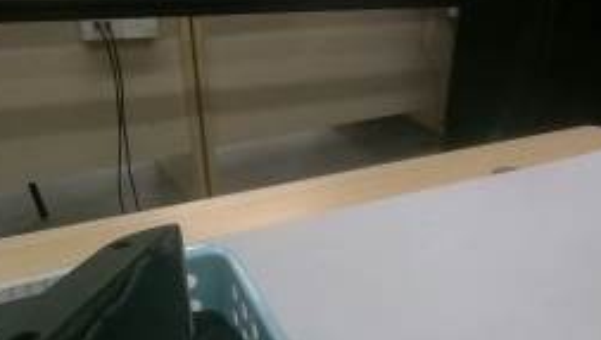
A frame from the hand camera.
The white table @ (509,307) has a depth from the camera of 1.1 ft.
The camera sees the spot at (552,15) at a depth of 4.7 ft.
The distance from the camera to the spot at (504,72) is 5.1 ft.
